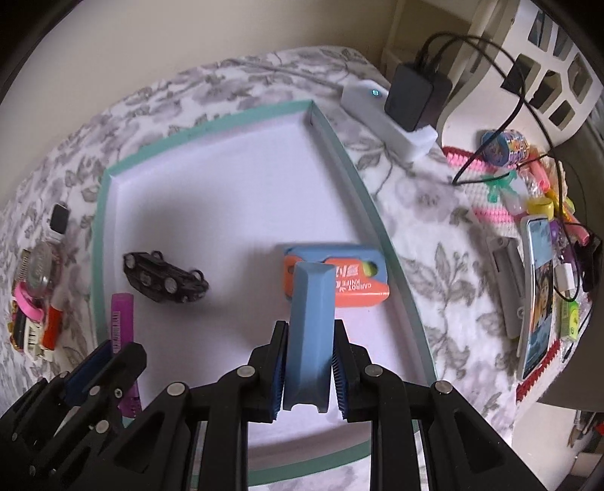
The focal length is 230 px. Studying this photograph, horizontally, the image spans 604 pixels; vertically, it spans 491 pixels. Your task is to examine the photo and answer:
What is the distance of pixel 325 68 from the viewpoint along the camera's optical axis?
257 mm

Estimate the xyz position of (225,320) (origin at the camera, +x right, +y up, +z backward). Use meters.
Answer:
(-0.058, -0.039, -0.156)

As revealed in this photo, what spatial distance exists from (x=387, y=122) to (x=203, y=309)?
0.240 meters

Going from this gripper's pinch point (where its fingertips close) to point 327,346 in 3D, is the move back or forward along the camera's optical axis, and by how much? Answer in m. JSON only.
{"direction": "back", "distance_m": 0.040}

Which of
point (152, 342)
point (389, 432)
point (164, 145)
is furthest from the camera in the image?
point (164, 145)

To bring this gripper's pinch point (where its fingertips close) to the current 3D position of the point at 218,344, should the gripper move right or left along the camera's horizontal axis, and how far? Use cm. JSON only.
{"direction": "left", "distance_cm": 6.4}

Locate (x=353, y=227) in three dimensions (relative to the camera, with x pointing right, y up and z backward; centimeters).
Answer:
(3.8, 3.1, -18.1)

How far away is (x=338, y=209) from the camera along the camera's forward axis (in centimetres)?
18.5

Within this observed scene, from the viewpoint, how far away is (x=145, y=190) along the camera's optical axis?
18.4 centimetres

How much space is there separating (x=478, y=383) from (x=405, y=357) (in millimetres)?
94

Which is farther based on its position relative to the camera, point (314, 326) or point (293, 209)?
point (293, 209)

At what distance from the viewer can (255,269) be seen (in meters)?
0.168

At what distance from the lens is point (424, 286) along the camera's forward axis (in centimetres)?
17.2

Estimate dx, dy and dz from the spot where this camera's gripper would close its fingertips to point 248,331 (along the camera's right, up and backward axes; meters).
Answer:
(-0.041, -0.009, -0.026)

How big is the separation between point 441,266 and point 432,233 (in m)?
0.031

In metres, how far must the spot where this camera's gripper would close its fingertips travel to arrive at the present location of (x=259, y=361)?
0.046

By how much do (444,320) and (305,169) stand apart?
0.177 meters

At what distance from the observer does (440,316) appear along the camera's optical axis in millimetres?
166

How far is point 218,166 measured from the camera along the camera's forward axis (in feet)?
0.631

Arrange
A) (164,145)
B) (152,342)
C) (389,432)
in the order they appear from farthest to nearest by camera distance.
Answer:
(164,145) > (152,342) > (389,432)

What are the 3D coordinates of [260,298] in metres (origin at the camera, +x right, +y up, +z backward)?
(-0.033, -0.023, -0.162)

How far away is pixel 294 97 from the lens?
228 mm

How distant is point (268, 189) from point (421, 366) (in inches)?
7.21

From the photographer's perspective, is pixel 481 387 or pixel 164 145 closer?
pixel 481 387

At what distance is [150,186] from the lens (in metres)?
0.185

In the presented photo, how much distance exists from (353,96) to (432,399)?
274mm

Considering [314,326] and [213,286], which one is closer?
[314,326]
